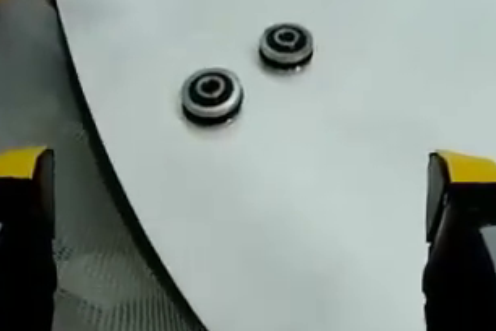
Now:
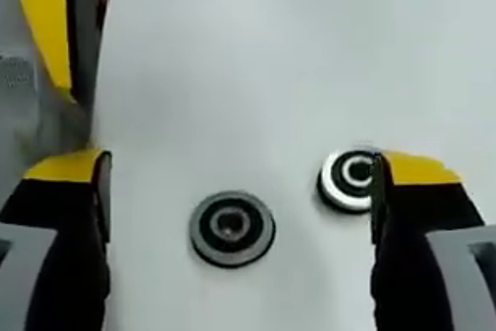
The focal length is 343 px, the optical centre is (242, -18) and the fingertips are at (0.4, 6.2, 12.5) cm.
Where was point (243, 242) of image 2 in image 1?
[222, 97]
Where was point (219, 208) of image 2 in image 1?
[200, 79]
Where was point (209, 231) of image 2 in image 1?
[196, 93]
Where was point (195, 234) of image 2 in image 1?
[185, 99]
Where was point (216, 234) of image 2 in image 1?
[202, 95]
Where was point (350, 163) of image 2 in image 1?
[279, 33]
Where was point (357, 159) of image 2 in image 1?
[284, 30]
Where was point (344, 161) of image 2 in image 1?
[274, 32]
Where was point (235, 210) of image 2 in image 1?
[212, 78]
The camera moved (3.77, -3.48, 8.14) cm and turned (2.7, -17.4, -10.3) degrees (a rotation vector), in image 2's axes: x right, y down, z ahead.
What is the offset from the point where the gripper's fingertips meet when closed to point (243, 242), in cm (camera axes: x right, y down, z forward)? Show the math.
Match in image 1: (222, 97)
Lens distortion: too large to triangulate
Depth ≈ 12.7 cm
Right of the camera ≈ 0.0 cm
Down from the camera ≈ 12.1 cm
From the fingertips = (right, down, depth) - fingertips = (0.0, 12.1, 12.7) - (0.4, 6.2, 12.5) = (-0.4, 5.9, 0.2) cm
Between the fingers? no
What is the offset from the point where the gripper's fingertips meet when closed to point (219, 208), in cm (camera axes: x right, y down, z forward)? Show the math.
Match in image 1: (200, 79)
Lens distortion: too large to triangulate
Depth ≈ 14.5 cm
Right of the camera ≈ -1.2 cm
Down from the camera ≈ 11.3 cm
From the fingertips = (right, down, depth) - fingertips = (-1.2, 11.3, 14.5) - (0.4, 6.2, 12.5) = (-1.6, 5.1, 2.0) cm
Between the fingers? no
